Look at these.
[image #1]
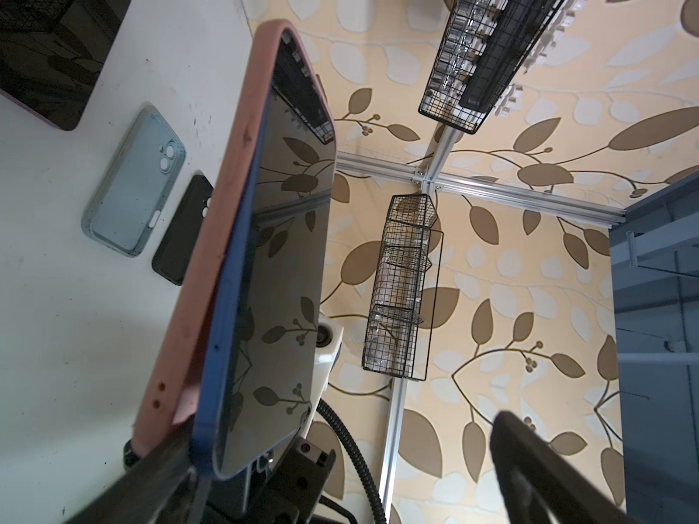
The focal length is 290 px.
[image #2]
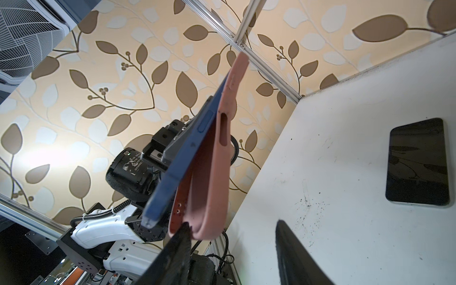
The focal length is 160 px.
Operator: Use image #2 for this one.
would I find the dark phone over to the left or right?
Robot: right
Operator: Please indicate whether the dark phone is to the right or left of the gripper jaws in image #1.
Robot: left
